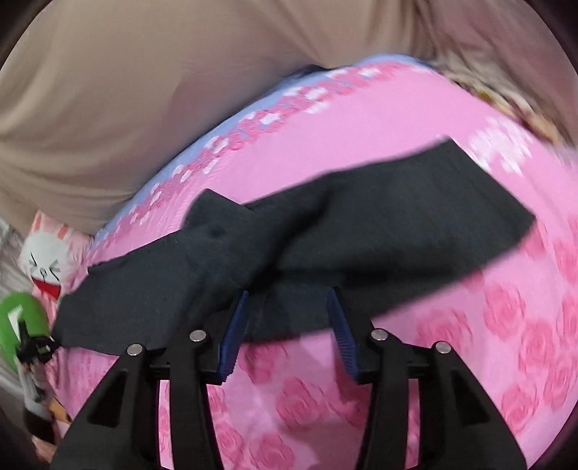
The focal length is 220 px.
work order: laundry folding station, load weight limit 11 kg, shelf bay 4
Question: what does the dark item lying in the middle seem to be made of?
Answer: it looks like it's made of soft fabric.

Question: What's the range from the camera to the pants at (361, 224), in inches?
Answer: 5.5

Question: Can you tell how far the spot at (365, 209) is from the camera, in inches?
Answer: 5.7

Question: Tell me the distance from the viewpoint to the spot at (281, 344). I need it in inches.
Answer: 4.9

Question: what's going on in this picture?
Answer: a dark garment is spread out on a pink patterned sheet, with black gripper fingers reaching in from the bottom edge.

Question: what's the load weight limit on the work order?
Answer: the load weight limit is 11 kg.

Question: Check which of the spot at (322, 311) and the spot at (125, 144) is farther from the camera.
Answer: spot at (125, 144)

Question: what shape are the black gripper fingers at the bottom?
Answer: they're tapered, narrowing to points at the top.

